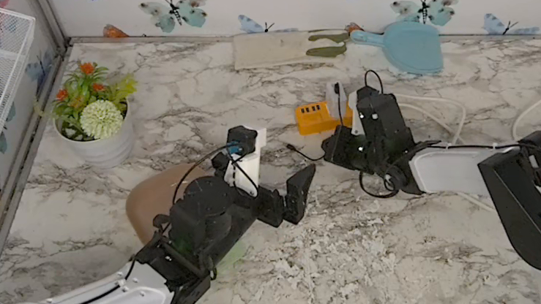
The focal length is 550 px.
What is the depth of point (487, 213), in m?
0.961
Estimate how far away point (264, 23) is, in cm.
124.6
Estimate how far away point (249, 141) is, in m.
0.703
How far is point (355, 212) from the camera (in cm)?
96.9
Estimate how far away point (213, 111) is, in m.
1.111
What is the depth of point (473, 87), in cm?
115.3
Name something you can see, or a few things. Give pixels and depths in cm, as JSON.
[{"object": "teal dustpan", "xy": [413, 47], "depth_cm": 122.0}, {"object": "white cloth with green print", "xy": [258, 50], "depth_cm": 120.4}]
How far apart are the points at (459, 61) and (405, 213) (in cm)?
39.8
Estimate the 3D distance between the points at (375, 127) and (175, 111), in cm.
45.3
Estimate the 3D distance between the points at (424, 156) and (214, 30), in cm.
66.1
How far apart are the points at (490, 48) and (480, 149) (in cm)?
61.9
